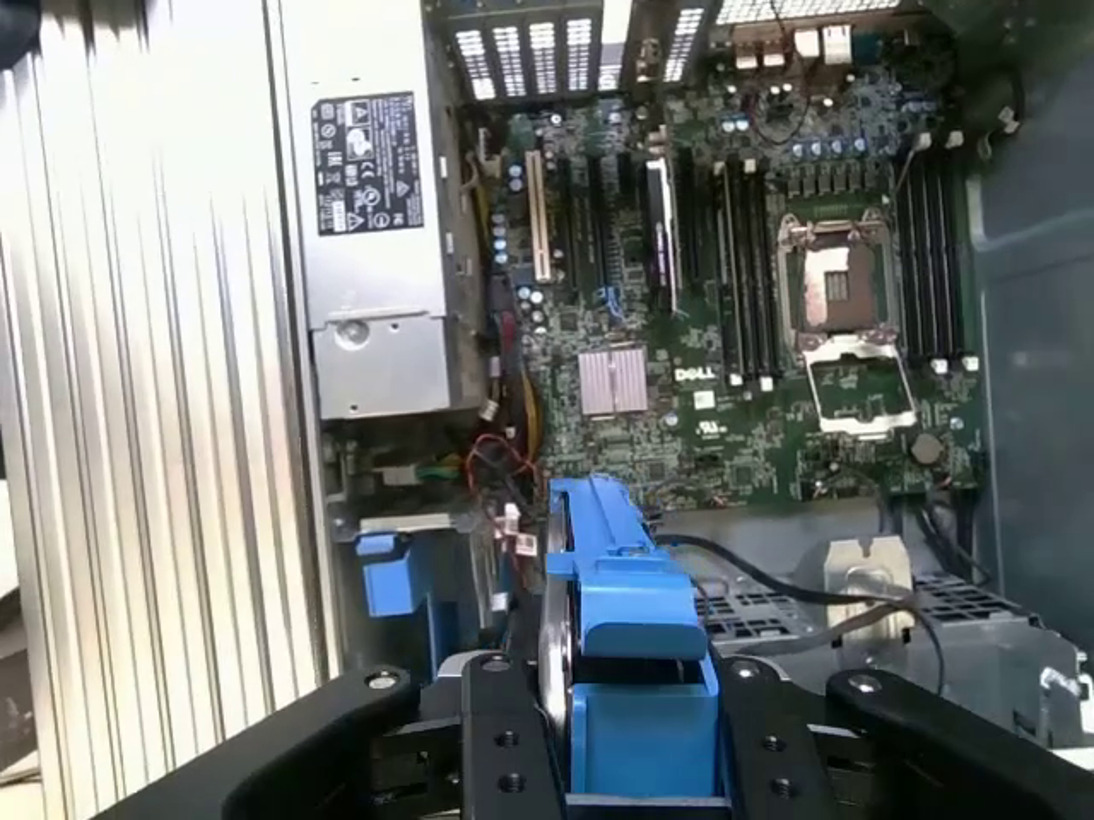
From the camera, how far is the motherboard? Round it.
approximately 0.45 meters

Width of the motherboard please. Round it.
approximately 0.31 meters

